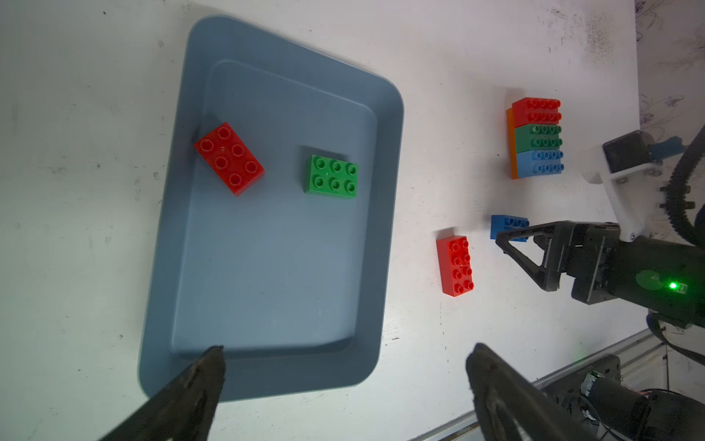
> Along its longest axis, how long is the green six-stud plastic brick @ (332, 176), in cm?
5.1 cm
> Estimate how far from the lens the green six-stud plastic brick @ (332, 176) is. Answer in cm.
23.6 cm
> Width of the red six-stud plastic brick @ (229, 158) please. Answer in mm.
31 mm
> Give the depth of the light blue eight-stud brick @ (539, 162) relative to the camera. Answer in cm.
32.6 cm
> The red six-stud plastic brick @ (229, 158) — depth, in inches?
8.0 in
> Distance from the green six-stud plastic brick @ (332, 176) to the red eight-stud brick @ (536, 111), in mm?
291 mm
